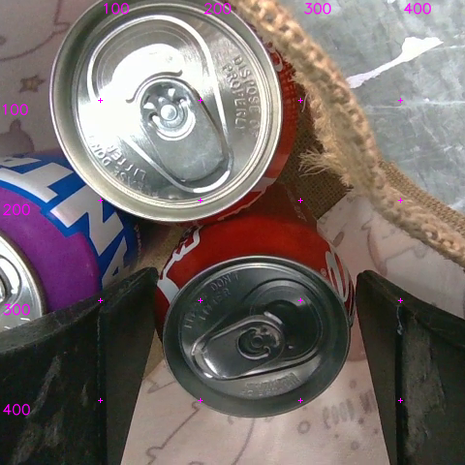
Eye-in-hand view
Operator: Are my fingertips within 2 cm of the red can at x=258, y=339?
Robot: no
